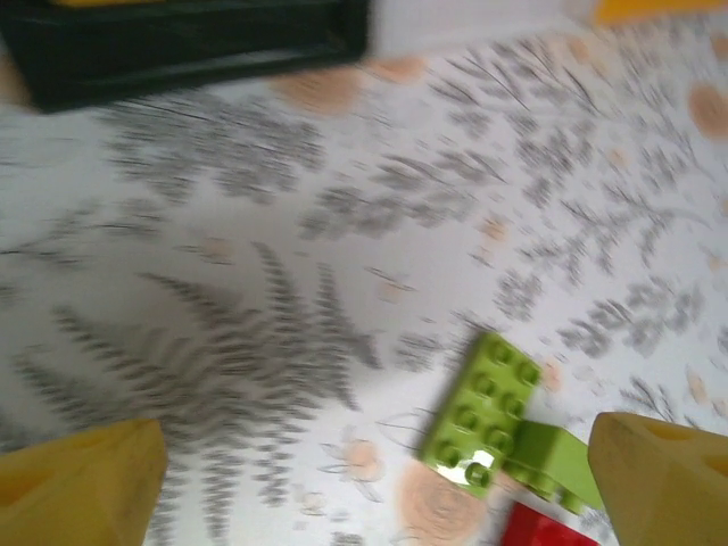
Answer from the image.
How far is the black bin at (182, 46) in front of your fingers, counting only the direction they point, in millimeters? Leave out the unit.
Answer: 96
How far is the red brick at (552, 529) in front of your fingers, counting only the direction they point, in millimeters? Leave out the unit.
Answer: 48
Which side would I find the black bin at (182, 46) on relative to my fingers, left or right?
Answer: left
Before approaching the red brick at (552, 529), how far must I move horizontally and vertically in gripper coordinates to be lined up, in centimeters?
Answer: 7.4 right, then 10.2 down
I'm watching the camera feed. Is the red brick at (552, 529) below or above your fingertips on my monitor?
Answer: below
